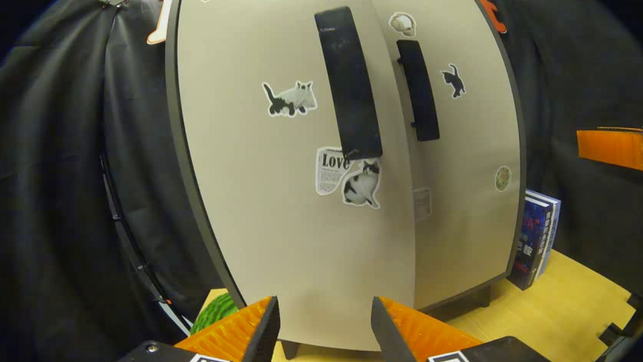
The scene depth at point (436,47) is 20 centimetres.
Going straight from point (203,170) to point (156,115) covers 51 centimetres.
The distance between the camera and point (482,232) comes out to 28 centimetres.
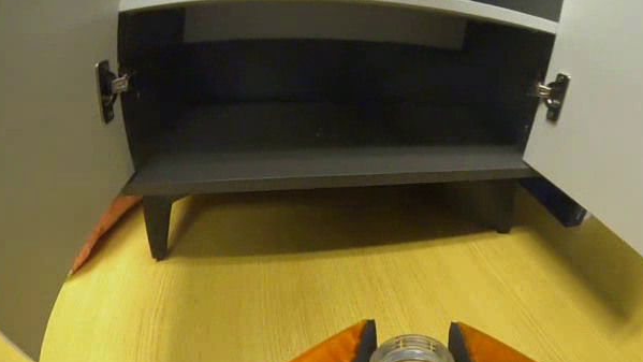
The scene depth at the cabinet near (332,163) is 33 centimetres.
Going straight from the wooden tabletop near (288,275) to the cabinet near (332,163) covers 14 centimetres.
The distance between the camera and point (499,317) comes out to 28 centimetres.
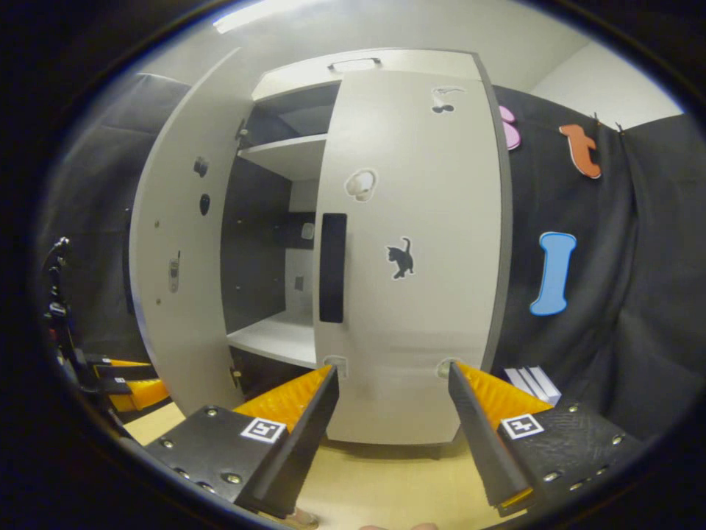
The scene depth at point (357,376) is 32 centimetres.
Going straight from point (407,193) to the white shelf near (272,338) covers 41 centimetres.
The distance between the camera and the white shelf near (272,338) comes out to 45 centimetres.
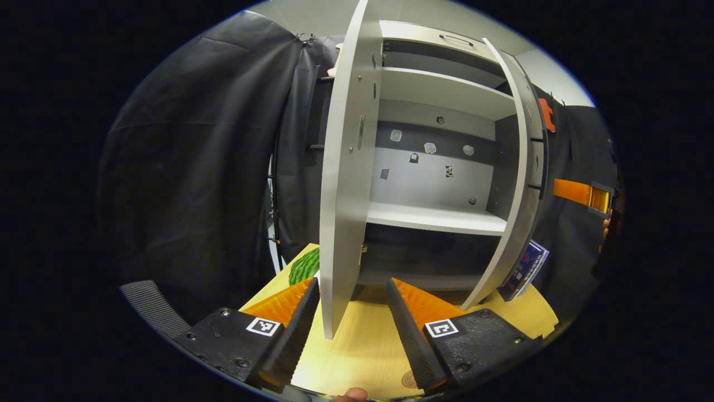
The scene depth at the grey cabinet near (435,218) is 42 centimetres.
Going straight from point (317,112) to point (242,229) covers 63 centimetres.
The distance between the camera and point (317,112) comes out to 67 centimetres.
